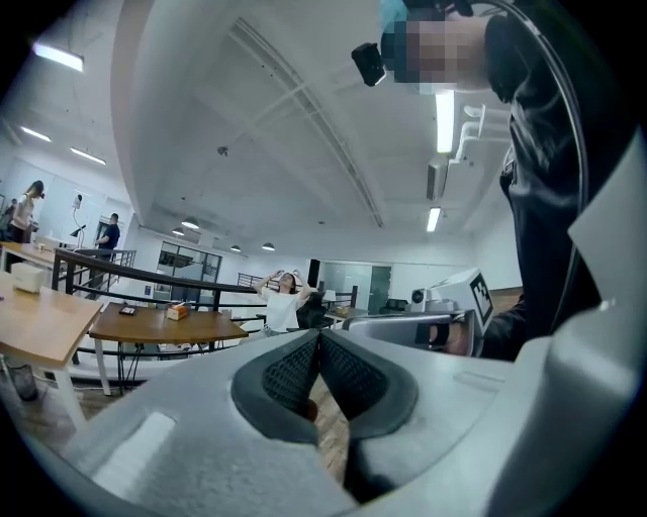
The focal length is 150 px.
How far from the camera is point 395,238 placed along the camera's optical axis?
501.0 centimetres

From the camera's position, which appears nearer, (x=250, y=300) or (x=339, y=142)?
(x=339, y=142)

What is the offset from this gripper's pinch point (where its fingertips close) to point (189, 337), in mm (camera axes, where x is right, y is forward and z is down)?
(-849, 608, 467)

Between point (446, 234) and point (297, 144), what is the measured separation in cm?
499.1

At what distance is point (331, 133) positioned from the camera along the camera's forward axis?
2.087 meters

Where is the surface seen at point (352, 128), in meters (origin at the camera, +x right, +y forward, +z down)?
(0.481, 1.983, -2.028)

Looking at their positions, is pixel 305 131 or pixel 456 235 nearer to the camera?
pixel 305 131

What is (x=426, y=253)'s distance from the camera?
439.5cm

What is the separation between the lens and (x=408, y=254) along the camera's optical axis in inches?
184.76

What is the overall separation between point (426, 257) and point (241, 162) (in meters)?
5.937

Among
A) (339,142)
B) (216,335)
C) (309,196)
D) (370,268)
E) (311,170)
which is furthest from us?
(370,268)

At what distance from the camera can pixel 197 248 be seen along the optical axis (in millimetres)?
6634

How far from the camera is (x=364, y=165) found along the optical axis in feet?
8.698

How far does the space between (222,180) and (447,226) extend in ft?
22.316

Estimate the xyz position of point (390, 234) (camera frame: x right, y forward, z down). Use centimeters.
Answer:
(243.5, 510.6, -75.9)

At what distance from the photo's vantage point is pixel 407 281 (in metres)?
4.575

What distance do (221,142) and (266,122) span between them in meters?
1.187

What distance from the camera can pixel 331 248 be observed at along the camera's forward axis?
20.503 feet

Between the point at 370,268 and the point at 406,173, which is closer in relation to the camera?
the point at 406,173

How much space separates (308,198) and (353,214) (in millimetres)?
1606

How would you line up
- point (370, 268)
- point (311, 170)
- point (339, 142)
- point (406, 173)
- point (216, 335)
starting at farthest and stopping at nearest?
point (370, 268) > point (311, 170) > point (406, 173) > point (339, 142) > point (216, 335)

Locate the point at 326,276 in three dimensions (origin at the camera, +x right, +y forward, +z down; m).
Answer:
(0.210, 7.894, 1.051)

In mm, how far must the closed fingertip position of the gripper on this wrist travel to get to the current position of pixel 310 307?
1914

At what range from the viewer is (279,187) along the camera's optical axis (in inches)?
157.27

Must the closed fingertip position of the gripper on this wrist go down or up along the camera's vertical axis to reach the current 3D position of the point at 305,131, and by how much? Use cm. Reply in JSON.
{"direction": "up", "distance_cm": 228.0}

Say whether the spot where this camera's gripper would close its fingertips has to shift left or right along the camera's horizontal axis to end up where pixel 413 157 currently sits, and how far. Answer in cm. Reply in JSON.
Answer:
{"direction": "right", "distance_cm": 165.5}

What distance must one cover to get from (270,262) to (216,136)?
20.374ft
